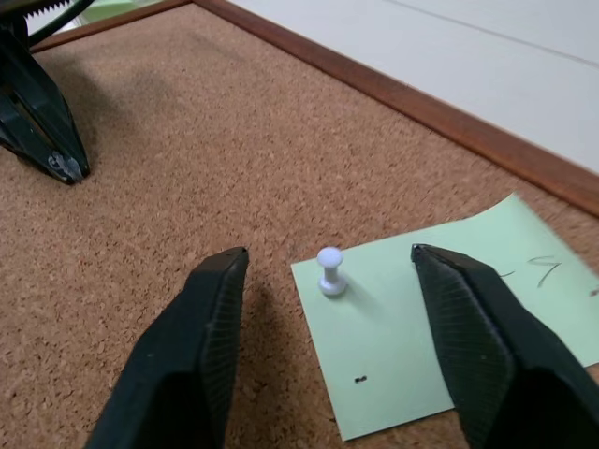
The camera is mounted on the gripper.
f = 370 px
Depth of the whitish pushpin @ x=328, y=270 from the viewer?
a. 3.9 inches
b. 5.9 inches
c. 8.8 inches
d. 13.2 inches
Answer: a.
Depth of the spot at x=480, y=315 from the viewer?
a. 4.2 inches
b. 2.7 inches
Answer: b.
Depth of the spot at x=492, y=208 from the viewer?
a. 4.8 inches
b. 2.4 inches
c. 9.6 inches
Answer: a.
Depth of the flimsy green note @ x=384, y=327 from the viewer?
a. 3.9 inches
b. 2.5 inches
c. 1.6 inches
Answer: a.
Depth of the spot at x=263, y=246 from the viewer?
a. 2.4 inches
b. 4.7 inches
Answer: b.
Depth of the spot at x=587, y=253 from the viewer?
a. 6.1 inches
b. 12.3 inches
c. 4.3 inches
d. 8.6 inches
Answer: c.
